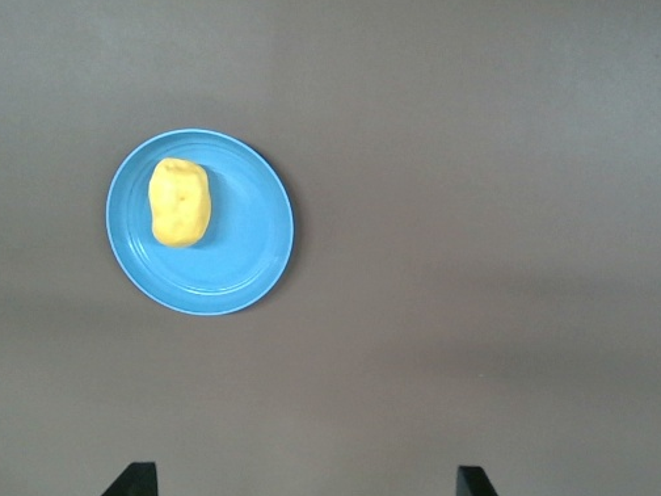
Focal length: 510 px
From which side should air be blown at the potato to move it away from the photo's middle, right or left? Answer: right
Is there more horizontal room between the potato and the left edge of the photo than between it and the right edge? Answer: no
